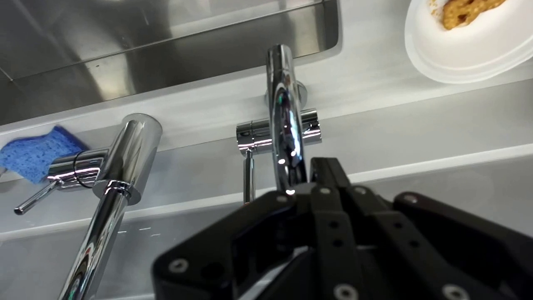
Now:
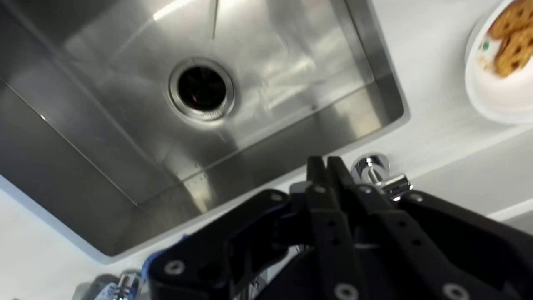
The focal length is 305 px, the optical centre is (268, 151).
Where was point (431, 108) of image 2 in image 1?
[365, 44]
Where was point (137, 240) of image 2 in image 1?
[11, 117]
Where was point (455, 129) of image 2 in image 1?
[382, 76]
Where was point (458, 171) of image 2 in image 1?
[371, 120]
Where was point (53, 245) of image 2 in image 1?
out of view
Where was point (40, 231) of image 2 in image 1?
out of view
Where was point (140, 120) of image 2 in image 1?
out of view
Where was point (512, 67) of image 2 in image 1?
[458, 20]
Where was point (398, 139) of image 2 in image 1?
[323, 71]
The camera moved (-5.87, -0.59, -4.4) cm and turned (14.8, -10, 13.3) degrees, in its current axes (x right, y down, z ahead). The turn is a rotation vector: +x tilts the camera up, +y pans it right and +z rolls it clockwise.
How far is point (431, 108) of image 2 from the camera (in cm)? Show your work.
Same point in image 1: (365, 44)
Lens distortion: small
With the camera's turn undone = (365, 44) rotated by (-14.8, 10, -13.3) degrees = (400, 97)
Parallax in x = 400 - 431 = -31 px
Pixels from centre = 400 - 268 = 132 px
Depth = (focal length * move right - pixels from centre * move ahead) / parallax = (305 * (-5.87) - 132 * (-4.4)) / (-31) = (-1790.35 - (-580.8)) / (-31) = -1209.55 / (-31) = 39.0 cm
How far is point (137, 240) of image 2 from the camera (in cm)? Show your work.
Same point in image 1: (11, 117)
Lens distortion: small
With the camera's turn undone = (11, 117) rotated by (-14.8, 10, -13.3) degrees = (93, 244)
Parallax in x = 93 - 137 = -44 px
Pixels from centre = 93 - 268 = -175 px
Depth = (focal length * move right - pixels from centre * move ahead) / parallax = (305 * (-5.87) - (-175) * (-4.4)) / (-44) = (-1790.35 - 770) / (-44) = -2560.35 / (-44) = 58.2 cm
